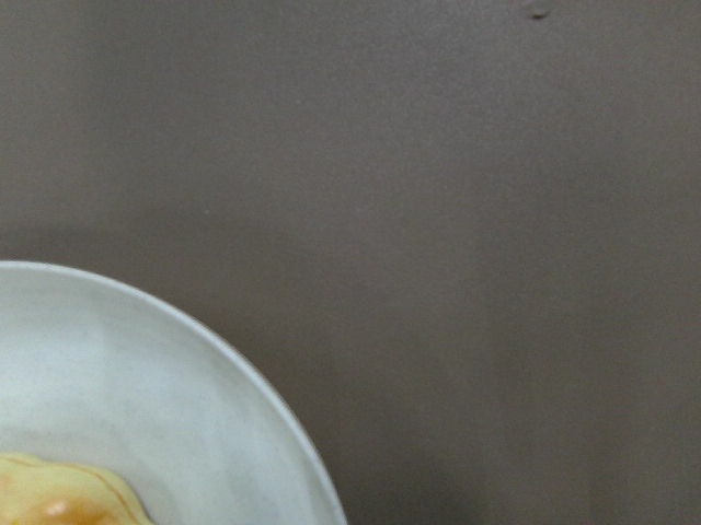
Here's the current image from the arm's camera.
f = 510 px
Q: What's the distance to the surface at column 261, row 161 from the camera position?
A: 158 millimeters
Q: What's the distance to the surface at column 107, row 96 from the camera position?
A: 163 millimeters
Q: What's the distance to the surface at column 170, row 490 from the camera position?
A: 159 millimeters
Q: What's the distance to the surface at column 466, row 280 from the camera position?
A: 153 millimeters
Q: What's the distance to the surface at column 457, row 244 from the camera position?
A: 153 millimeters
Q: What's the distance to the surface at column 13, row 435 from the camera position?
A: 163 millimeters
